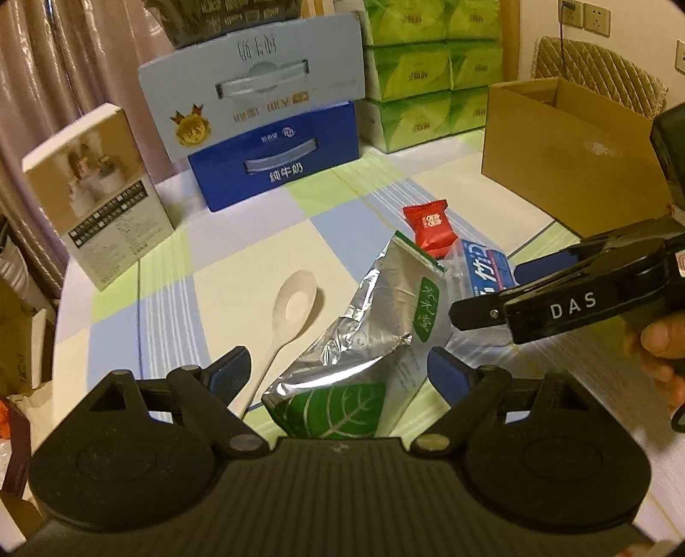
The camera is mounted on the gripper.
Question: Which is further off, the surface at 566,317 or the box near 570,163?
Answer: The box near 570,163.

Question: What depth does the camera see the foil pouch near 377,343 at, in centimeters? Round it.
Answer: About 19 centimeters.

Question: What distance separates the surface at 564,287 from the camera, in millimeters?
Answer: About 115 millimeters.

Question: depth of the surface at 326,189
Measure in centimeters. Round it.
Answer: About 40 centimeters.

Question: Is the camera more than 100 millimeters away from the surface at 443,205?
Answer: Yes.

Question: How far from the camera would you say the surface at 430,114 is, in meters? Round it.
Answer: About 0.43 meters.

